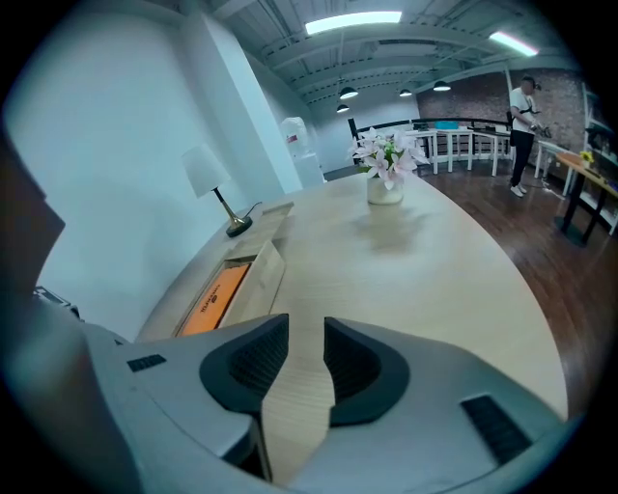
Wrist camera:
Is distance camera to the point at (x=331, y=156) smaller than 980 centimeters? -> yes
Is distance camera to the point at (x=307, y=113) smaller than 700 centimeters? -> yes
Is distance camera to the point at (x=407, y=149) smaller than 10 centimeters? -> no
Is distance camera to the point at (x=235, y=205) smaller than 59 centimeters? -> no
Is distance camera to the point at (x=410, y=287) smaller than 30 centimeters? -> yes
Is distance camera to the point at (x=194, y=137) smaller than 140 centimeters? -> yes
